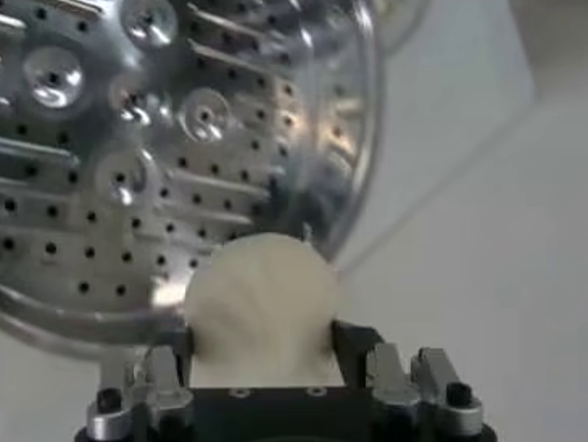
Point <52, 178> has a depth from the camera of 12.4 inches.
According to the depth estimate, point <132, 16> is 13.0 inches from the camera.
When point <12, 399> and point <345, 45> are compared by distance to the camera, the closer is point <345, 45>.
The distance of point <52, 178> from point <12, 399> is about 9.7 inches.
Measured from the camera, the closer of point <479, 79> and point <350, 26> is point <350, 26>.
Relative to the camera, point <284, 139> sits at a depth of 15.8 inches.
